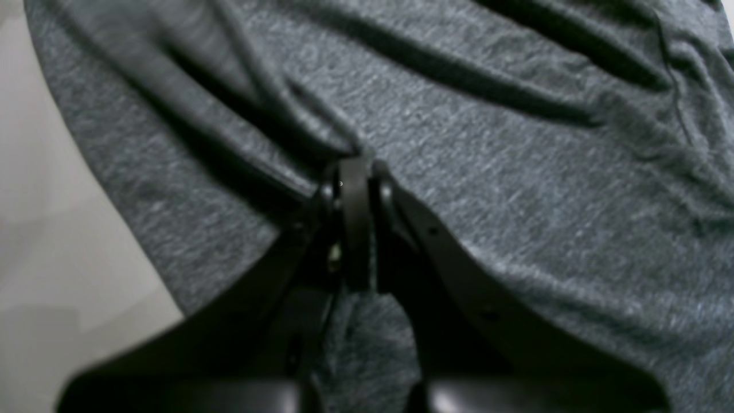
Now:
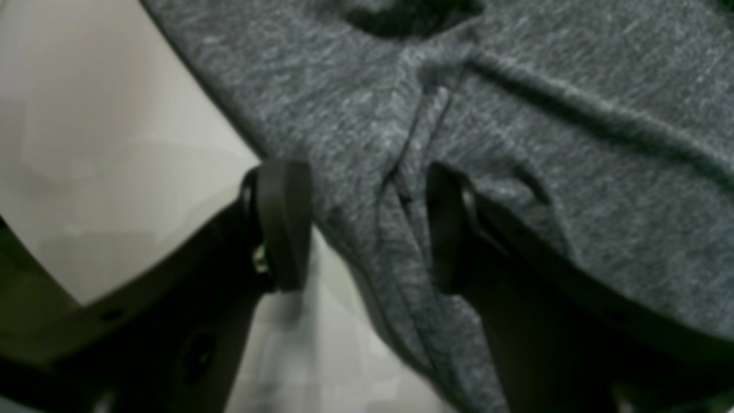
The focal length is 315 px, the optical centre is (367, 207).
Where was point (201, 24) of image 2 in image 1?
[146, 188]
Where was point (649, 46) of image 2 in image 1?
[530, 212]
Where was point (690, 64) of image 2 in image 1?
[564, 226]
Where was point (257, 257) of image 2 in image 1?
out of view
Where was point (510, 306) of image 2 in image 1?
on the gripper
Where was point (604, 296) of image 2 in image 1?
on the gripper
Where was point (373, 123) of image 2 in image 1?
hidden
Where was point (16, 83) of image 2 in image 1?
out of view
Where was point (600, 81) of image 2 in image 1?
[495, 241]
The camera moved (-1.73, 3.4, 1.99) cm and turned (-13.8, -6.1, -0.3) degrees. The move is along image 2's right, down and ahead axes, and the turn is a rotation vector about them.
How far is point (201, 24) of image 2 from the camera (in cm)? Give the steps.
Match in image 1: (146, 188)
Lens distortion: small
Without the rotation = (146, 188) rotated by (13.8, 6.1, 0.3) degrees = (185, 112)
Shift in y = 112 - 24 = 88 px
Pixels from centre = 112 - 207 = -95 px
Depth = (focal length · move down - pixels from centre · move ahead) / shift = (315 · 3.4 - (-95) · 1.99) / 88 = (1071 - (-189.05)) / 88 = 1260.05 / 88 = 14.3 cm
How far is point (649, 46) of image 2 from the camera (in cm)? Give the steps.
Match in image 1: (530, 212)
Lens distortion: small
Without the rotation = (530, 212) rotated by (13.8, 6.1, 0.3) degrees = (581, 134)
Shift in y = 134 - 46 = 88 px
Pixels from centre = 134 - 207 = -73 px
Depth = (focal length · move down - pixels from centre · move ahead) / shift = (315 · 3.4 - (-73) · 1.99) / 88 = (1071 - (-145.27)) / 88 = 1216.27 / 88 = 13.8 cm
